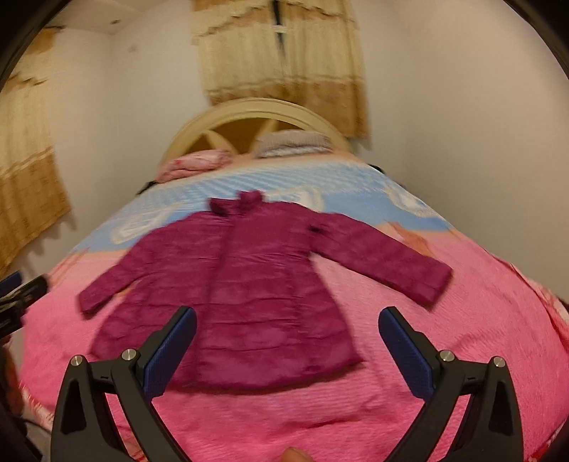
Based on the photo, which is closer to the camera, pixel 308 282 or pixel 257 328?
pixel 257 328

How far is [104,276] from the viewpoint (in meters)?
0.433

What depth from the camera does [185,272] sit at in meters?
0.406

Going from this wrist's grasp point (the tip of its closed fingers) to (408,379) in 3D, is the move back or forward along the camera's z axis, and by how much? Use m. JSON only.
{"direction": "back", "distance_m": 0.057}

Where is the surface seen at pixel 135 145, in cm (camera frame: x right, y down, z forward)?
(-161.3, -105.6, 174.3)

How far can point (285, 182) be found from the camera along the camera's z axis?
95.3 cm

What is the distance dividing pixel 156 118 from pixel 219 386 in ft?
7.785

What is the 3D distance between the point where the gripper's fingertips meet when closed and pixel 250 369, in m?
0.167

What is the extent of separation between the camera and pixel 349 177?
96.4 centimetres

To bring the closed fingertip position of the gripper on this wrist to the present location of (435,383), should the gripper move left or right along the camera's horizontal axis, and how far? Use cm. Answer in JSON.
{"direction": "right", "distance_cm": 5.4}

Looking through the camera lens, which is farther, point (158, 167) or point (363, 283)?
point (158, 167)

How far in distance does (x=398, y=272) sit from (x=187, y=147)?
2079 millimetres

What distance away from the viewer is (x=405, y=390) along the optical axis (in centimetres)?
19.8

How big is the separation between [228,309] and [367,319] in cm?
21.4

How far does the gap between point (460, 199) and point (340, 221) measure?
1289 millimetres

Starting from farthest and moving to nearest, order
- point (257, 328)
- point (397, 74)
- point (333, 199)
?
point (397, 74)
point (333, 199)
point (257, 328)

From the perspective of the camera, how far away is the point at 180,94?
155.7 cm

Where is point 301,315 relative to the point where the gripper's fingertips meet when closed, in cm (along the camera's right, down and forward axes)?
(2.1, 6.7, 17.7)

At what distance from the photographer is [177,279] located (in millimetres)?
391

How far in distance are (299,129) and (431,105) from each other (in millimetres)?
1173

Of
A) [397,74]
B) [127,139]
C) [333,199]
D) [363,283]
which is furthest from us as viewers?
[127,139]

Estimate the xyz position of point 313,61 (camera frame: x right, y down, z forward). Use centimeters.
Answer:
(23.9, -164.3, 142.9)

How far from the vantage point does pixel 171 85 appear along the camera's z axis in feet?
4.902

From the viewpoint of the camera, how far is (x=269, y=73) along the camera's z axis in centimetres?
149.0

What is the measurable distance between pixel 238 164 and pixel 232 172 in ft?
0.949

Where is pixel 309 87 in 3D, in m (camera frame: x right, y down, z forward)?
(0.205, -1.407, 1.583)

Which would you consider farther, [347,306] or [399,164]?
[399,164]
